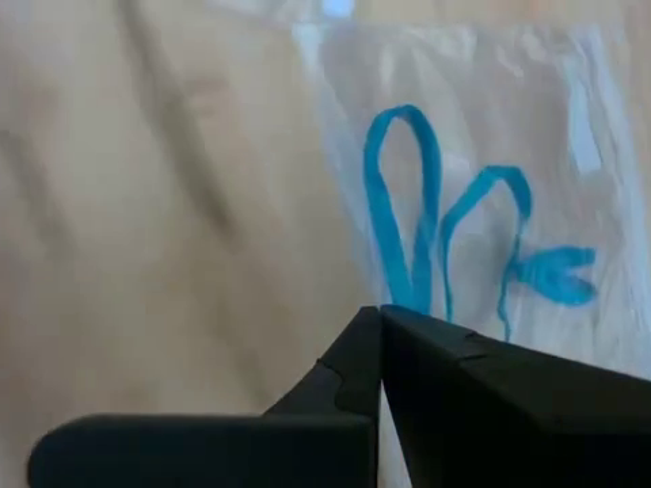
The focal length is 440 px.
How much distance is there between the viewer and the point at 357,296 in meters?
0.148

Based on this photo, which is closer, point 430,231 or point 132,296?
point 132,296

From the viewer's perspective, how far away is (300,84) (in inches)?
5.60

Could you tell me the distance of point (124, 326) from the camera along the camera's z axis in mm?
127

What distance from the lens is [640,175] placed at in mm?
189

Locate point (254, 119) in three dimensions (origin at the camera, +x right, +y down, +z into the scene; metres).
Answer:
(-0.022, -0.039, 0.138)

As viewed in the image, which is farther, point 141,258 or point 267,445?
point 141,258

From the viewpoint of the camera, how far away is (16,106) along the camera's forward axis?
0.119 m

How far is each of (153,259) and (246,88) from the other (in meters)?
0.059

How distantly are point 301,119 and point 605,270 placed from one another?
0.467 ft

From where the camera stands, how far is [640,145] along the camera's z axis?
0.618ft

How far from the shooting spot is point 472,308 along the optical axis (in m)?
0.162

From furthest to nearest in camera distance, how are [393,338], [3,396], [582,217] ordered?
1. [582,217]
2. [3,396]
3. [393,338]

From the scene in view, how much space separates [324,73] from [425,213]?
59 millimetres

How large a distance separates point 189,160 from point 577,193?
15.1 cm

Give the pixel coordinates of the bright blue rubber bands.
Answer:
(423,216)

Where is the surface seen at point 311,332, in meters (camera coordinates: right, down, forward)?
(-0.005, 0.029, 0.144)

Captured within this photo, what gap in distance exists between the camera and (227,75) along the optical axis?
13.5 cm
